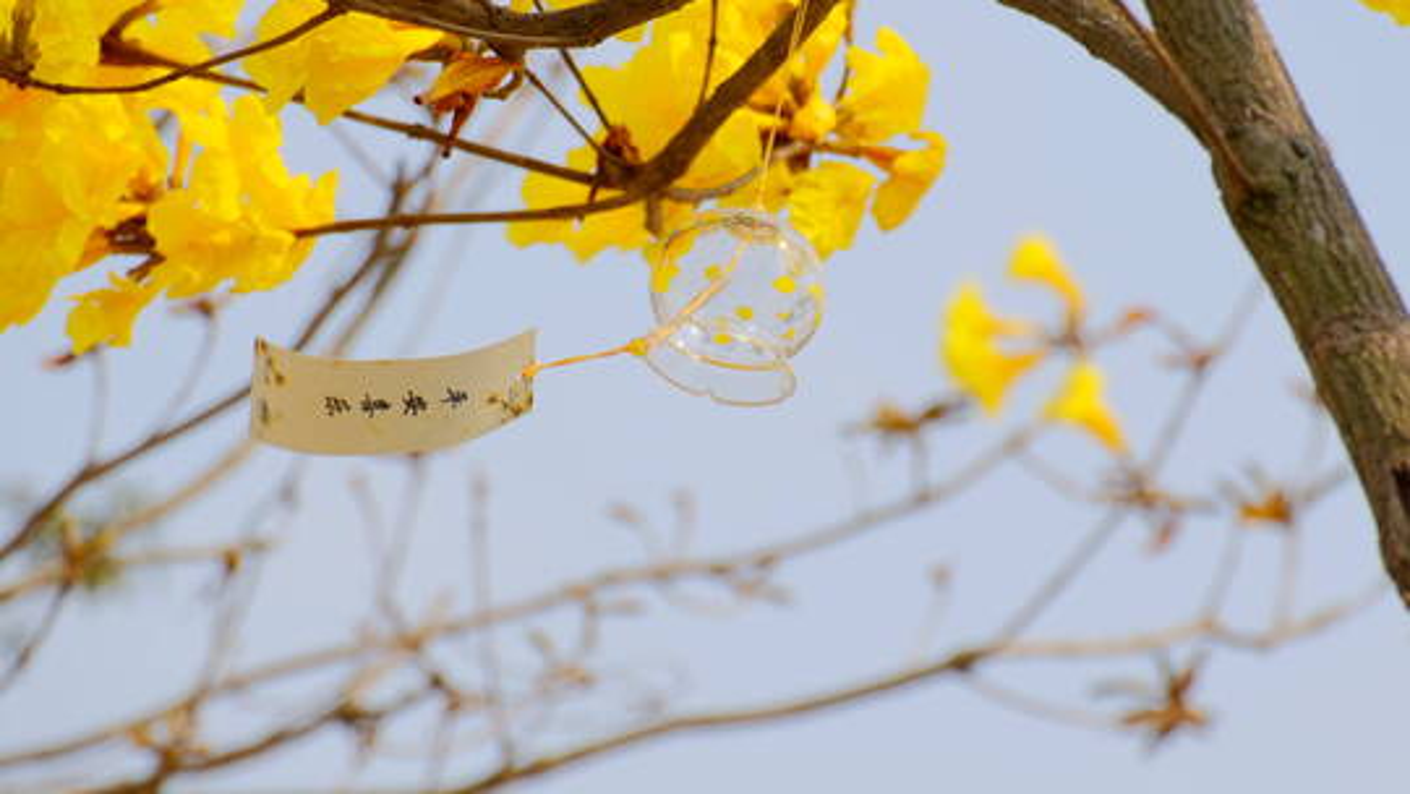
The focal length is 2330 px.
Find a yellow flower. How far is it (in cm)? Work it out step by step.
Position in the image: (238, 212)
Opposite edges: (173, 296), (278, 124)
Apparent span = √((278 - 173)² + (296 - 124)²) = 202 px
Real span ≈ 8.6 cm
Depth = focal length × real span / apparent span = 2330 × 8.6 / 202 = 99.2 cm
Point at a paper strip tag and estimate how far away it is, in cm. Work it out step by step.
Position in the image: (387, 398)
Opposite edges: (251, 408), (531, 390)
Apparent span = √((531 - 251)² + (408 - 390)²) = 281 px
Real span ≈ 12.1 cm
Depth = focal length × real span / apparent span = 2330 × 12.1 / 281 = 100.3 cm
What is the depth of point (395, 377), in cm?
100.2
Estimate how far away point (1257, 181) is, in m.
0.933
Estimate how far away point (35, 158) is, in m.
0.968
